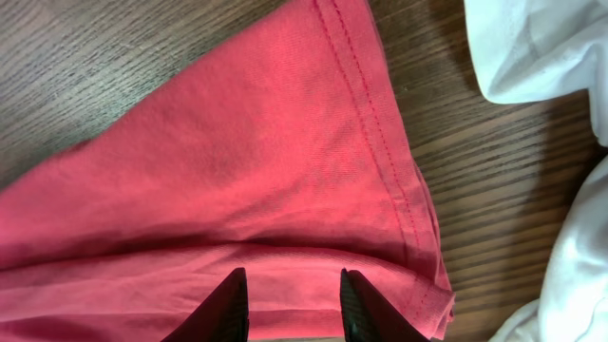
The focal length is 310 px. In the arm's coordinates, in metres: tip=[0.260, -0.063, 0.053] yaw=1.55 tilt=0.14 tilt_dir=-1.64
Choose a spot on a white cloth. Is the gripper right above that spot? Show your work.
White cloth: pixel (537, 38)
Going straight down, the gripper lands at: (319, 191)
Offset right in the picture ≈ 0.078 m
Offset up in the picture ≈ 0.070 m
Picture right, in the arm's axes = (cos(yaw), sin(yaw)) = (cos(1.55), sin(1.55)) = (0.021, 1.000)
Picture up, in the arm's axes = (-sin(yaw), cos(yaw)) = (-1.000, 0.021)
Move = offset right * picture right + offset up * picture up = 0.078 * (0.021, 1.000) + 0.070 * (-1.000, 0.021) = (-0.068, 0.079) m
Target = tip + move = (0.260, -0.063) + (-0.068, 0.079) = (0.192, 0.016) m
Distance to move = sqrt((-0.068)^2 + 0.079^2) = 0.104 m
Lined up (within 0.02 m)? 0.104 >= 0.02, so no
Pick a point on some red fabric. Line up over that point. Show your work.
Red fabric: pixel (250, 174)
Going straight down, the gripper lands at: (319, 191)
Offset right in the picture ≈ -0.034 m
Offset up in the picture ≈ 0.006 m
Picture right, in the arm's axes = (cos(yaw), sin(yaw)) = (cos(1.55), sin(1.55)) = (0.021, 1.000)
Picture up, in the arm's axes = (-sin(yaw), cos(yaw)) = (-1.000, 0.021)
Move = offset right * picture right + offset up * picture up = -0.034 * (0.021, 1.000) + 0.006 * (-1.000, 0.021) = (-0.007, -0.034) m
Target = tip + move = (0.260, -0.063) + (-0.007, -0.034) = (0.253, -0.097) m
Distance to move = sqrt((-0.007)^2 + (-0.034)^2) = 0.035 m
Lined up already (within 0.02 m)? 0.035 >= 0.02, so no
